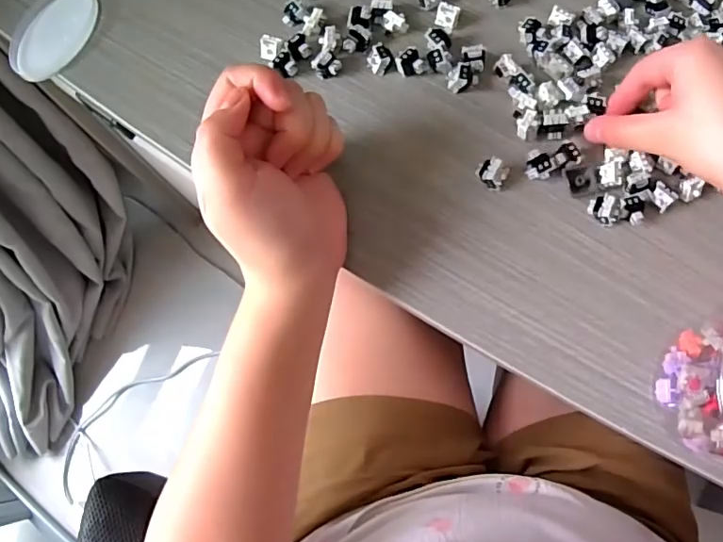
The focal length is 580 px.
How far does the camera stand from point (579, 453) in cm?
43.9

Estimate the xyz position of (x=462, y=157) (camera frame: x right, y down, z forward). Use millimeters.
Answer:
(57, -66, 329)

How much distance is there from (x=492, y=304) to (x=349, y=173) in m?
0.114

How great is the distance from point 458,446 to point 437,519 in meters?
0.103

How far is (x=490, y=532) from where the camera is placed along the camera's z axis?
0.326 metres

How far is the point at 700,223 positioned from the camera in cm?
30.8

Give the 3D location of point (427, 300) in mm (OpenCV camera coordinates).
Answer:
(36, 16, 318)

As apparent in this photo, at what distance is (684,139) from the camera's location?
253 mm

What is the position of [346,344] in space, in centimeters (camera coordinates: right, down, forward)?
(-1.3, 6.0, 48.3)

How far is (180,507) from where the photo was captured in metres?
0.297

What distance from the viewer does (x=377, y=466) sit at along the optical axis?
1.406ft

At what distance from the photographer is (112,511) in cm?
36.2

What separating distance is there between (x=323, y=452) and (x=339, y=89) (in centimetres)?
26.4

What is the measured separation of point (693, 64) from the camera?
0.798 feet

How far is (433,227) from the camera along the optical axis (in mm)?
325
